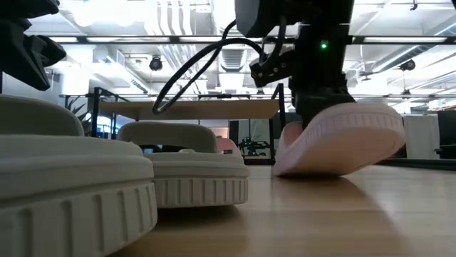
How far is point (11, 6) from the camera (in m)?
0.29
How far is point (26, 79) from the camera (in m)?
0.29
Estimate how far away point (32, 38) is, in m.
0.30
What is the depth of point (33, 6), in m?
0.30
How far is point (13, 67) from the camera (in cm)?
28.2
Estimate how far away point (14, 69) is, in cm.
28.2
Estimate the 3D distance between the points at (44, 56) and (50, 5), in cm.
9.4
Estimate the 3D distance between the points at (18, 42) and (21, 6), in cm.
5.3
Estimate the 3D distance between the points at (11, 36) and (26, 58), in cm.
2.6
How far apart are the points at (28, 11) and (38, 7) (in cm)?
1.5
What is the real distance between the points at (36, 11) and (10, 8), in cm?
2.7
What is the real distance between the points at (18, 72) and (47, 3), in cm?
10.1
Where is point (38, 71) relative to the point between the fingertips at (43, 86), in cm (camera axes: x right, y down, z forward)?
-0.4, -1.8, -0.3
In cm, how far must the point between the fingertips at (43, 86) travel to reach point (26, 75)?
2.0
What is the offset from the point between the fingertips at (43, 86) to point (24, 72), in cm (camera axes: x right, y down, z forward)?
-1.5, -1.5, -1.1
